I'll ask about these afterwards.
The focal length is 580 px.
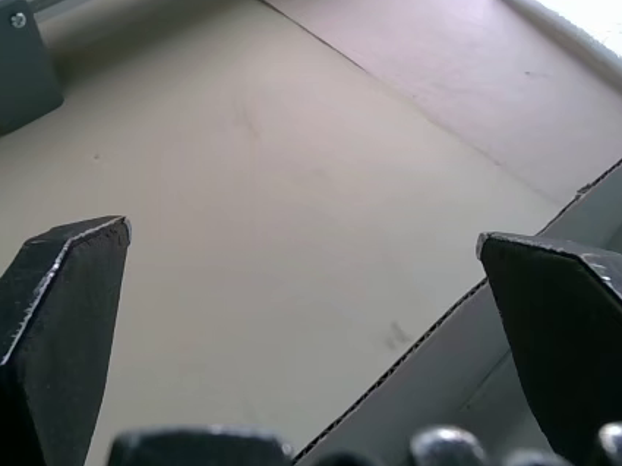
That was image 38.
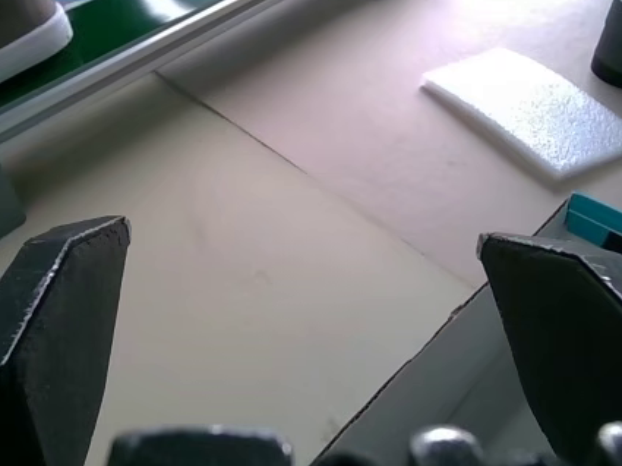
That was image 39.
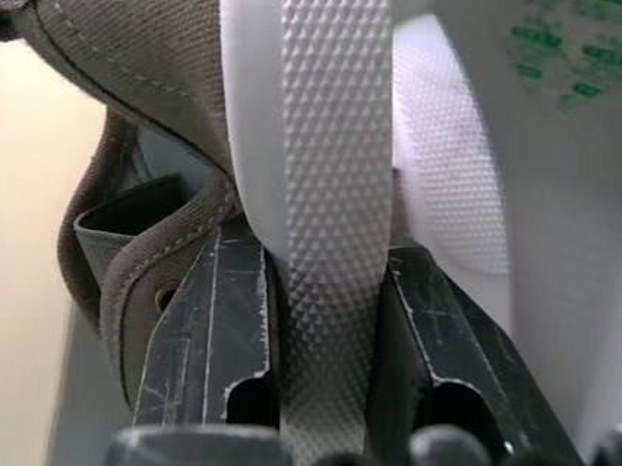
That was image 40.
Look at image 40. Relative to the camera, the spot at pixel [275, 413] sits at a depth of 6 cm.
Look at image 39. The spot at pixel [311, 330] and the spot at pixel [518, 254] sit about 21 cm from each other.
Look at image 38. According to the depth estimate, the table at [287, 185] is 29 cm from the camera.
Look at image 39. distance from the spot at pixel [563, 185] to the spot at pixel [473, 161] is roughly 6 cm
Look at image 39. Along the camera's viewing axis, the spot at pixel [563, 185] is 37 cm out.
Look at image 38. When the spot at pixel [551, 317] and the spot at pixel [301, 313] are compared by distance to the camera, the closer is the spot at pixel [551, 317].
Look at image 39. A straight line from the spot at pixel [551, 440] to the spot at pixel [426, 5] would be 54 cm long.
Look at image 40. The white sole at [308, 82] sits 6 cm from the camera.
